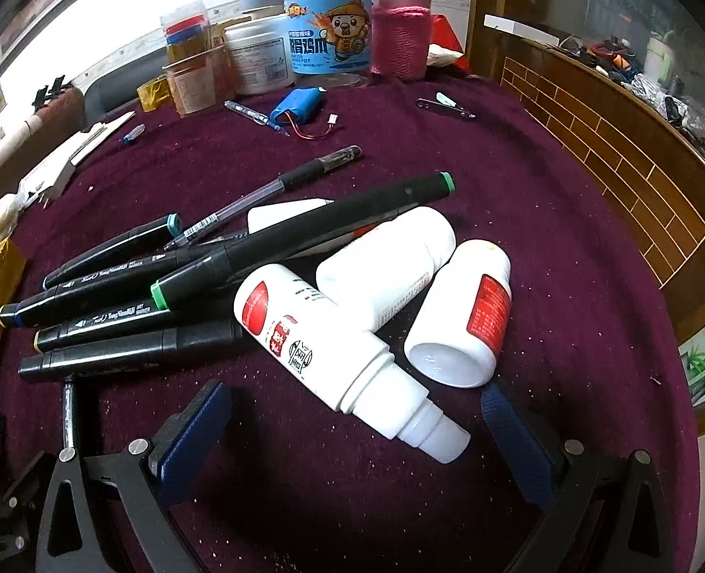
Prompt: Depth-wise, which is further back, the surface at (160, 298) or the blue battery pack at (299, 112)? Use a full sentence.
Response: In terms of distance to the camera, between the surface at (160, 298) and the blue battery pack at (299, 112) the larger belongs to the blue battery pack at (299, 112).

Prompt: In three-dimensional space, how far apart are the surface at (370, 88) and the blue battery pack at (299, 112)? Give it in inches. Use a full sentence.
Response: distance from the surface at (370, 88) to the blue battery pack at (299, 112) is roughly 4.5 in

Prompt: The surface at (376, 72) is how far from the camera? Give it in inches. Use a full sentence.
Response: The estimated depth of the surface at (376, 72) from the camera is 12.0 in.

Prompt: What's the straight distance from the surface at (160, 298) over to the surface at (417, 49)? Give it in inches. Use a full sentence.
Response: The distance separating the surface at (160, 298) and the surface at (417, 49) is roughly 14.7 in.

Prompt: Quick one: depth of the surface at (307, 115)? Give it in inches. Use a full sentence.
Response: The estimated depth of the surface at (307, 115) from the camera is 9.1 in.

